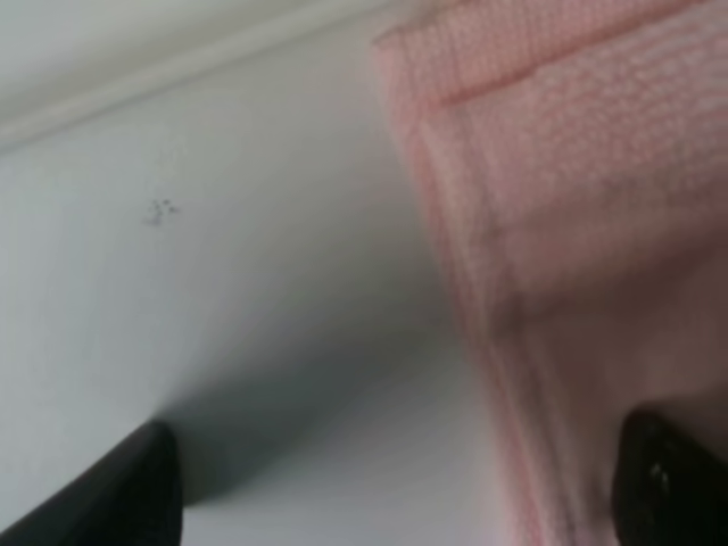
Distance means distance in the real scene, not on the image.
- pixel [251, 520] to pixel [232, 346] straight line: 3.5 centimetres.
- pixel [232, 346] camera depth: 11.3 centimetres.
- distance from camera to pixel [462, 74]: 10.0 centimetres.
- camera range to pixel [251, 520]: 12.5 centimetres.
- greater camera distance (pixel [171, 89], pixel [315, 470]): Pixel [315, 470].
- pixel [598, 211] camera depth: 10.4 centimetres.
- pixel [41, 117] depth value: 9.7 centimetres.
